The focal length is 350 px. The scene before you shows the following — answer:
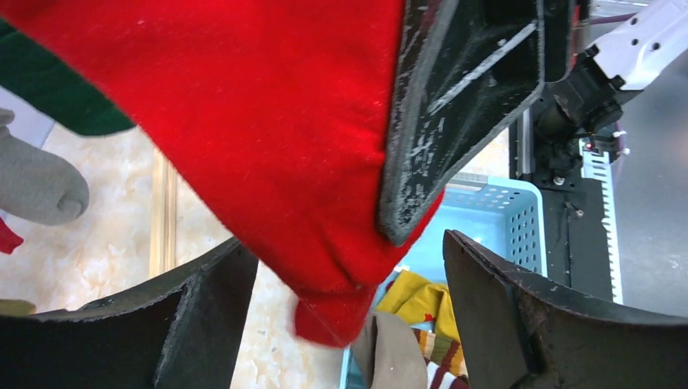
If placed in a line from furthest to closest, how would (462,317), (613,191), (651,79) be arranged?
(613,191) > (651,79) > (462,317)

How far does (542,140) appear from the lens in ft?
1.708

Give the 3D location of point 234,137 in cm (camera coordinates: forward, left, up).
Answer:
(7.8, 2.6, 1.3)

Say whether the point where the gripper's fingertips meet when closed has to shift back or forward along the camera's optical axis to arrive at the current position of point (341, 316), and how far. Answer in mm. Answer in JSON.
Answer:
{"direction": "back", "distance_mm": 54}

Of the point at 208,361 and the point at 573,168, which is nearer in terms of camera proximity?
the point at 208,361

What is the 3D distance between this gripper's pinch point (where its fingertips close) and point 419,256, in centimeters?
34.2

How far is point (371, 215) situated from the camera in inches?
3.58

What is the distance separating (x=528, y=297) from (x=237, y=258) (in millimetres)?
90

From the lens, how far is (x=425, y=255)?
1.550 feet

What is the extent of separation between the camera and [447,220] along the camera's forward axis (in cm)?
48.8

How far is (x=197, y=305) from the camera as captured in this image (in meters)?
0.091

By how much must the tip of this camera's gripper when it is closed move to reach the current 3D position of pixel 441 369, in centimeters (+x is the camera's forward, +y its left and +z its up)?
(21.5, -9.6, -16.4)

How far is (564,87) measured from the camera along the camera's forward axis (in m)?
0.435

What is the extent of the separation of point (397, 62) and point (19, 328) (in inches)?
3.32

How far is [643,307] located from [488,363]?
0.500 meters

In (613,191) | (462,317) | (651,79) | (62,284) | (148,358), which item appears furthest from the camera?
(613,191)

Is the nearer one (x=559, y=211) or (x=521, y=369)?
(x=521, y=369)

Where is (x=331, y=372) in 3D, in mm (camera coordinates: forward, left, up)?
(425, 22, -217)

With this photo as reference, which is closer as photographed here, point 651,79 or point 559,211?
point 651,79

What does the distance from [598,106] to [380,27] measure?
17.07 inches

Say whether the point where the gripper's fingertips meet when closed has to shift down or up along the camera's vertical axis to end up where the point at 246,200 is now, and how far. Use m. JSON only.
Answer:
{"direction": "up", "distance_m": 0.018}

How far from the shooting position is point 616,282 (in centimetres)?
45.9

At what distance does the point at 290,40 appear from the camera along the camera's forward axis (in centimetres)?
8.1

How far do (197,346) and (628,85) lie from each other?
47.9cm

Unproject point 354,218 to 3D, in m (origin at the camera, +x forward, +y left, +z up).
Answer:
(0.089, -0.001, -0.006)

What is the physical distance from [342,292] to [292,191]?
0.102ft

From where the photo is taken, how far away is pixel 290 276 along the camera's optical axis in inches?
3.42
